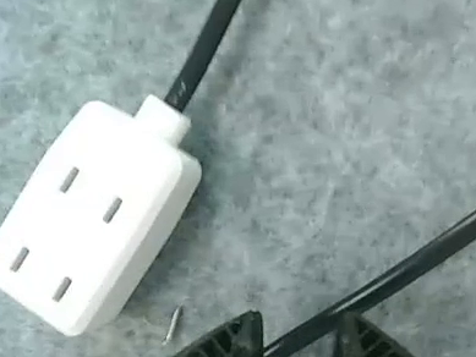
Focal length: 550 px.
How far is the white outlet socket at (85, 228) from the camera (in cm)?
12.6
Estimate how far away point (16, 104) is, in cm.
14.7
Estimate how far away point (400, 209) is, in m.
0.133
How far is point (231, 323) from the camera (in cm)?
12.3
